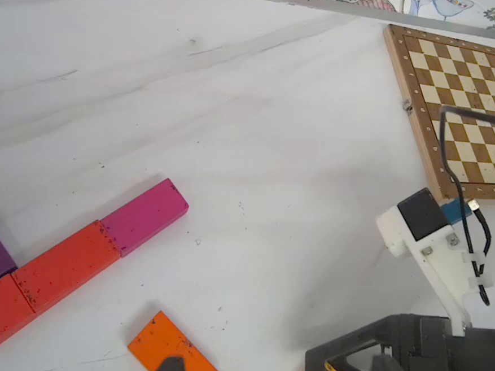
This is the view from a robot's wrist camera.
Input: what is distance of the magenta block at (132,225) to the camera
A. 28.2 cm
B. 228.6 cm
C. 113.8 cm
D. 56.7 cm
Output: A. 28.2 cm
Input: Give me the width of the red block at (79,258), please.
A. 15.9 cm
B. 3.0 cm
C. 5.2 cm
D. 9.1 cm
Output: B. 3.0 cm
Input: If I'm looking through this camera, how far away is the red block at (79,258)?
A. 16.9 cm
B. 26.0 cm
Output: B. 26.0 cm
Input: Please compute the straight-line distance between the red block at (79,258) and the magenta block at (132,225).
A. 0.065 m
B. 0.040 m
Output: B. 0.040 m
